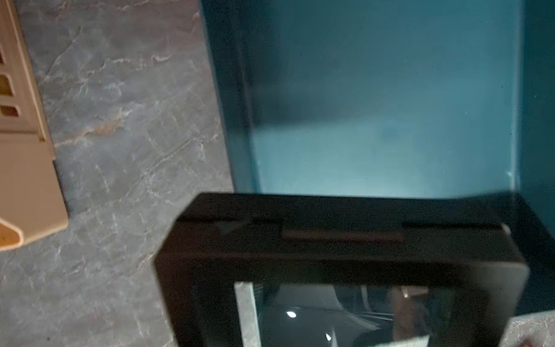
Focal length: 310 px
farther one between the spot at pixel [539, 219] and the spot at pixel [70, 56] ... the spot at pixel [70, 56]
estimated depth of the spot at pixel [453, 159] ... 193 mm
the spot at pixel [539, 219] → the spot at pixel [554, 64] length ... 92 mm
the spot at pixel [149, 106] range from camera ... 273 mm
